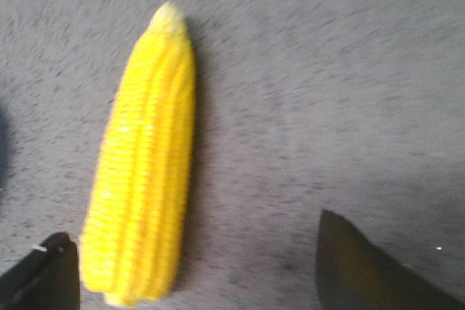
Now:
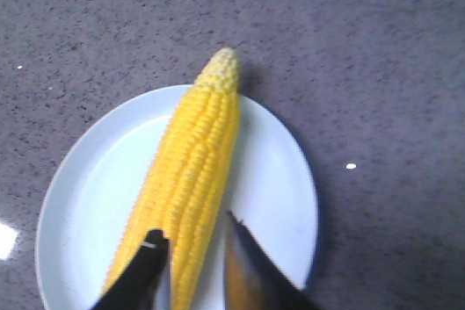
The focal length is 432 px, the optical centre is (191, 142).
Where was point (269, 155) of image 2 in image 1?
out of view
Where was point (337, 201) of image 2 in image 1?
[14, 121]
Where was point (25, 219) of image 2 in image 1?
out of view
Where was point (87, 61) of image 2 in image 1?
out of view
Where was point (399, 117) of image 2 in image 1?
[50, 47]
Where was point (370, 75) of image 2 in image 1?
[29, 25]
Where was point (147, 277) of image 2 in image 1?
on the gripper
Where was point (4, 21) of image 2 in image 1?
out of view
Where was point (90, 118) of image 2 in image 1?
out of view
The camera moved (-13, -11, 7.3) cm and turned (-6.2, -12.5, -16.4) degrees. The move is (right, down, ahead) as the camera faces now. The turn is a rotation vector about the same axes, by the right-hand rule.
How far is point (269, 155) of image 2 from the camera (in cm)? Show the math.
Match in image 1: out of view, so can't triangulate
Depth ≈ 26.8 cm
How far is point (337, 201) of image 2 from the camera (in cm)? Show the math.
Match in image 1: (14, 121)
Lens distortion: small
Corrected for the turn = (14, 121) rotated by (6.2, 12.5, 16.4) degrees = (132, 43)
Parallax in x = 132 - 337 = -205 px
Pixels from centre = 132 - 191 = -59 px
Depth = (focal length · move right - pixels from centre · move ahead) / parallax = (432 · (-13) - (-59) · 7.3) / (-205) = (-5616 - (-430.7)) / (-205) = -5185.3 / (-205) = 25.3 cm
